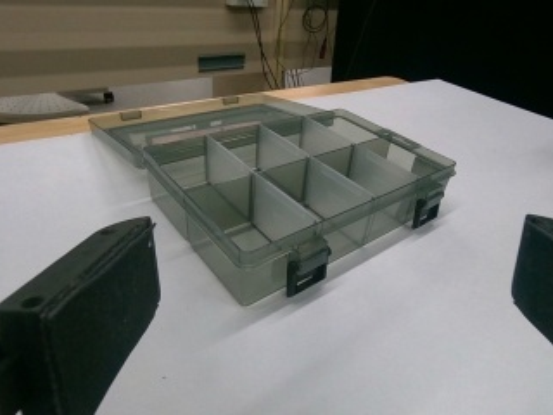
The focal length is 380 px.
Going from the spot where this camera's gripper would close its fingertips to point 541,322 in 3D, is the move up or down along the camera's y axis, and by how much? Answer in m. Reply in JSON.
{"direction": "down", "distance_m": 0.018}

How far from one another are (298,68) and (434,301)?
1.691 meters

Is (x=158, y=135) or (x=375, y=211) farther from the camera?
(x=158, y=135)

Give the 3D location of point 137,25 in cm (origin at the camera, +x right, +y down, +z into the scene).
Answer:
(-47.1, -61.9, 129.3)

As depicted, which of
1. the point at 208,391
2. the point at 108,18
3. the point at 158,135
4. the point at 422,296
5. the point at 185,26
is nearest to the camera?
the point at 208,391

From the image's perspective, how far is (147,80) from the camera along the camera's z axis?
1408mm

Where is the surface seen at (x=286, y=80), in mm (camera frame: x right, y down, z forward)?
(46, -593, 1751)

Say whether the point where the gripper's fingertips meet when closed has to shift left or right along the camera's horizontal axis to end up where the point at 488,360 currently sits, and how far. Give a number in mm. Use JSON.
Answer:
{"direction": "right", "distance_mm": 94}

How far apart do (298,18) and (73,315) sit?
177.9cm

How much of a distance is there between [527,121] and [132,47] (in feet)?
4.105

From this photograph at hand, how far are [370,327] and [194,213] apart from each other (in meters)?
0.114

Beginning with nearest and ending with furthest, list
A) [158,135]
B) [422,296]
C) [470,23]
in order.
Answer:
1. [422,296]
2. [158,135]
3. [470,23]

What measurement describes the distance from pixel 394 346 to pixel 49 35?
1359mm

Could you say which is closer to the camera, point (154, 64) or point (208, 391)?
point (208, 391)

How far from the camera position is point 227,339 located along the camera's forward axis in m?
0.186

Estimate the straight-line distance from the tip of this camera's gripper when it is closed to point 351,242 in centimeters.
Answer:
13.2

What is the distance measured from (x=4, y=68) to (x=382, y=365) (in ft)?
4.499

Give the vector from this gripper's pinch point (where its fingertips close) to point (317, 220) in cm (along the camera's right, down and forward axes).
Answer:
(0.7, 0.0, 9.2)

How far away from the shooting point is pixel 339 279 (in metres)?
0.227

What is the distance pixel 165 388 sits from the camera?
16.3 cm

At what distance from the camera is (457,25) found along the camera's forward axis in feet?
3.638

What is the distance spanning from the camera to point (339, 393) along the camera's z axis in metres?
0.167

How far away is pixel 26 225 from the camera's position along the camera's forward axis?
0.826 ft

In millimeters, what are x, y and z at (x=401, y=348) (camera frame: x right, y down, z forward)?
(65, 72, 189)

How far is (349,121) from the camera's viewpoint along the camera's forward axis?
0.355 metres

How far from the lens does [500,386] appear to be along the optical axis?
0.175 meters

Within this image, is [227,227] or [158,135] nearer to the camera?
[227,227]
